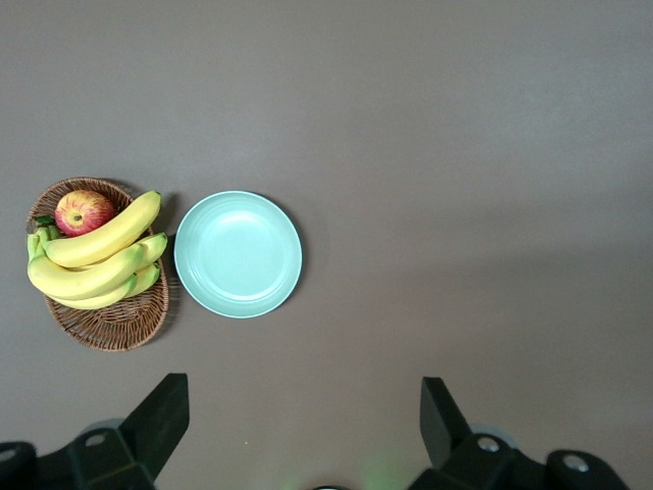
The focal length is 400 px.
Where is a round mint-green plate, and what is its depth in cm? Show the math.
Position in the image: (237, 242)
Opposite edges: (174, 254), (301, 254)
Apparent size = 301 - 174 = 127 px
Physical size ≈ 19.6 cm
Depth = focal length × physical size / apparent size = 400 × 19.6 / 127 = 61.7 cm
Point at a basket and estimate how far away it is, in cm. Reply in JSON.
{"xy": [118, 327], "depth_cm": 64.6}
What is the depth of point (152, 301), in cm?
63.4
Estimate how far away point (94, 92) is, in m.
0.594
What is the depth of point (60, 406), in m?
0.695
